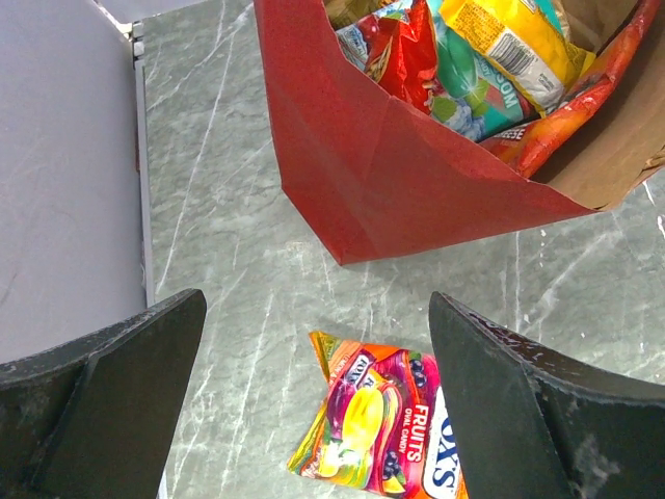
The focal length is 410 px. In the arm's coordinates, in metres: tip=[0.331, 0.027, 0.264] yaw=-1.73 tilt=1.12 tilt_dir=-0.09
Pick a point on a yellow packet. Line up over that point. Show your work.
Yellow packet: at (511, 31)
Spot straight below the gripper: (377, 336)
Error right in the picture ≈ 0.107 m
Error up in the picture ≈ 0.196 m
Picture right, in the arm's axes = (cos(yaw), sin(yaw)) = (cos(-1.73), sin(-1.73)) = (-0.159, -0.987)
Picture up, in the arm's axes = (-sin(yaw), cos(yaw)) = (0.987, -0.159)
Move = error right * picture right + error up * picture up = 0.107 * (-0.159, -0.987) + 0.196 * (0.987, -0.159) = (0.176, -0.137) m
Goal = tip + move = (0.331, 0.027) + (0.176, -0.137) = (0.507, -0.110) m
Distance to move = sqrt(0.176^2 + (-0.137)^2) = 0.223 m
Already lined up (within 0.02 m)? 0.223 >= 0.02, so no
